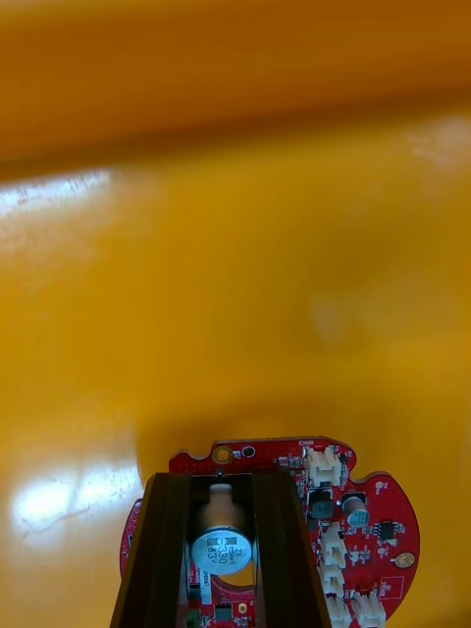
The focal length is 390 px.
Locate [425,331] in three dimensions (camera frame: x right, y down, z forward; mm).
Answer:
(69, 9, 133)

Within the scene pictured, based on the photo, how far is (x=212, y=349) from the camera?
12.6 cm

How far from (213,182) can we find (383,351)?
0.081 meters

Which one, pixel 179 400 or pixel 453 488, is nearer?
pixel 179 400

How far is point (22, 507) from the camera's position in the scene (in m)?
0.134

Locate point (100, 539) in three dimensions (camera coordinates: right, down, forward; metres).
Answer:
(-0.047, 0.087, 0.142)

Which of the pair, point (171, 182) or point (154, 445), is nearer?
point (171, 182)

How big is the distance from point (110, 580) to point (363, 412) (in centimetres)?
11.7

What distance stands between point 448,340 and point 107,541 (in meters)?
0.145

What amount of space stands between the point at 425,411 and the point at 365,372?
31 mm

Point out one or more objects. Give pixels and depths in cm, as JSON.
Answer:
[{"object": "circuit board", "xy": [378, 519], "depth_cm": 11.4}]

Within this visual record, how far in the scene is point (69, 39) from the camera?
9.7 cm

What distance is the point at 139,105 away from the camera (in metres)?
0.103

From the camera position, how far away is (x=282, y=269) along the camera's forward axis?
0.121 metres

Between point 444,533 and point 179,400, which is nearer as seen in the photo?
point 179,400

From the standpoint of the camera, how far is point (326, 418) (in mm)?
138

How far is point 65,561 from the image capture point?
0.143 metres

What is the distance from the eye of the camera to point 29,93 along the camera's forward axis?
9.9cm
